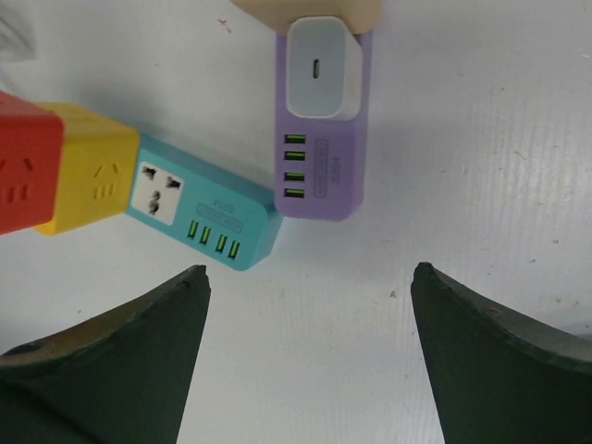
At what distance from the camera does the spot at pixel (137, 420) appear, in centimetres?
9.2 centimetres.
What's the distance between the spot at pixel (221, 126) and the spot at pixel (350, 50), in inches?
4.9 inches.
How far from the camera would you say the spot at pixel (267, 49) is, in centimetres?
26.0 centimetres.
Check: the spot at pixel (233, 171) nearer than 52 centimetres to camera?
Yes.
